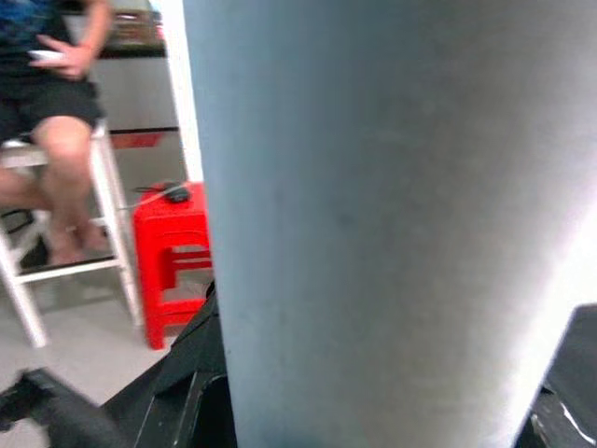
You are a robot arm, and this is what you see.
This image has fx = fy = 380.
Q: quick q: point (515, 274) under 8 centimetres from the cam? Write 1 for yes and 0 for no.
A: 1
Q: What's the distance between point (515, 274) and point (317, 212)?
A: ~2.6 centimetres
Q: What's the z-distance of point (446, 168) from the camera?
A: 4.0 centimetres or so.
